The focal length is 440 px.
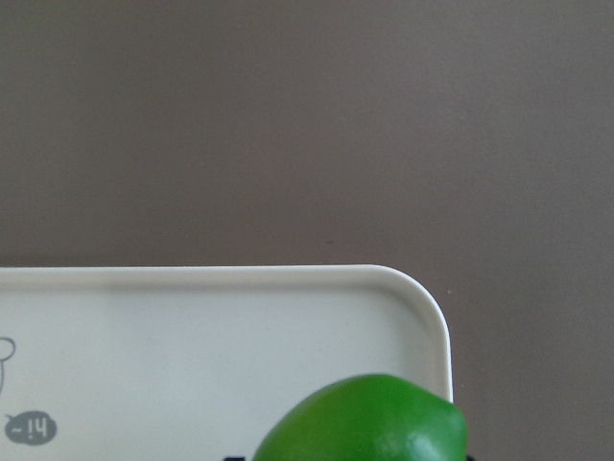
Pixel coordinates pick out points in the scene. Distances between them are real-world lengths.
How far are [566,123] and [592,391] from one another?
0.126 metres

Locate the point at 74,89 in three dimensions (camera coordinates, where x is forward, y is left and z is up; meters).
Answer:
(0.258, 0.136, 0.081)

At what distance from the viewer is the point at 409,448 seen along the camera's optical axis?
4.92 inches

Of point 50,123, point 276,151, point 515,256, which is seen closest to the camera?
point 515,256

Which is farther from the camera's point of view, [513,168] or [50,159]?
[50,159]

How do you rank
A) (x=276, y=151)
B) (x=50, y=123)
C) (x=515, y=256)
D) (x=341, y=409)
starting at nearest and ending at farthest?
(x=341, y=409), (x=515, y=256), (x=276, y=151), (x=50, y=123)

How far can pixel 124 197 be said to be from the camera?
9.49 inches

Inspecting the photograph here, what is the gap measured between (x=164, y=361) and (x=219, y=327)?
0.032 m

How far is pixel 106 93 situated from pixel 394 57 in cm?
16.4

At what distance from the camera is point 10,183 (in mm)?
252

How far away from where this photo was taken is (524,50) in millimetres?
229

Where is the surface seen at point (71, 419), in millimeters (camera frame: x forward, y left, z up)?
(220, 118, -94)

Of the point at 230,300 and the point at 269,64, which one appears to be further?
the point at 269,64

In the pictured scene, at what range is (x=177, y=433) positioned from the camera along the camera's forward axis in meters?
0.212

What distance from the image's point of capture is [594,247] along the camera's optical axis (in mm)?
206

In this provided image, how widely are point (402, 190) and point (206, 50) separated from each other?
0.448ft

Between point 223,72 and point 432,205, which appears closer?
point 432,205

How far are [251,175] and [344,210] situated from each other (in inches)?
2.09

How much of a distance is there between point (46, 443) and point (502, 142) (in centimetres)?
27.1

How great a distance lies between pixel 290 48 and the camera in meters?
0.246

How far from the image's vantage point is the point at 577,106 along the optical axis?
22.0 cm

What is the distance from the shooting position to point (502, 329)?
20.4 centimetres

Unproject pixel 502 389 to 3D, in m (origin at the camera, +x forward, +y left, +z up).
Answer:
(0.200, -0.087, -0.072)
